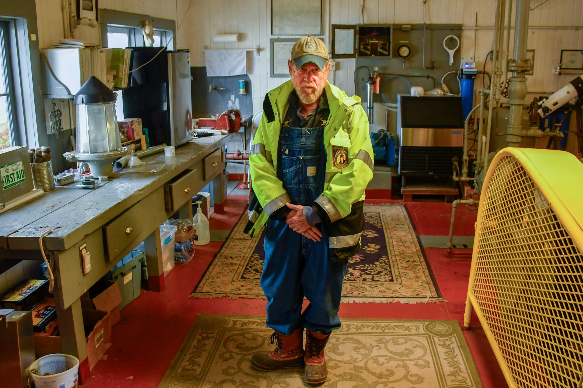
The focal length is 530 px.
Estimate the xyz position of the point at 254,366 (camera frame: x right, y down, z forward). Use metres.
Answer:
(-0.19, 0.90, 2.74)

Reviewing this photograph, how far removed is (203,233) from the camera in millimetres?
4504

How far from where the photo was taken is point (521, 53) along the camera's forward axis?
3.76m

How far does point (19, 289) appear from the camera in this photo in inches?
116

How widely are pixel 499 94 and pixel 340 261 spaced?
2775 mm

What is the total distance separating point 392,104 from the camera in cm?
634

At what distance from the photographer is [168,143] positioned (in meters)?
4.36

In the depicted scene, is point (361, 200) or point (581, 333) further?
point (361, 200)

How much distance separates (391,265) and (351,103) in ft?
6.37

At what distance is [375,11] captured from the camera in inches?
243

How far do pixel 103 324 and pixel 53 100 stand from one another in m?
1.54

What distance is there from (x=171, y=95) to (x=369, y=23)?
2.96 m

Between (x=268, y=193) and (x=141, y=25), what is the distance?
10.0ft

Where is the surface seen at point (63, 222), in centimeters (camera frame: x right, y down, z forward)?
(-106, 13, 245)

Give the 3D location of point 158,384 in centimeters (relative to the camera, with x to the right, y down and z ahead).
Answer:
(-66, 95, 262)

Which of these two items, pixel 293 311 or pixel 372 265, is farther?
pixel 372 265

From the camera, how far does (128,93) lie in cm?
437

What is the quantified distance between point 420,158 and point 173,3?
3.18m

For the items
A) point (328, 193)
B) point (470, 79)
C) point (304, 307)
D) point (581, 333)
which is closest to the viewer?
point (581, 333)

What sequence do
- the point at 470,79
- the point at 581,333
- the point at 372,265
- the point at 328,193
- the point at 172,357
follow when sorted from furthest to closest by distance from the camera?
the point at 470,79
the point at 372,265
the point at 172,357
the point at 328,193
the point at 581,333

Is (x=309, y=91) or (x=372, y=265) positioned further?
(x=372, y=265)

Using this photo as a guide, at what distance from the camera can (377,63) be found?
6.28m

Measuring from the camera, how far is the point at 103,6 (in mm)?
4074
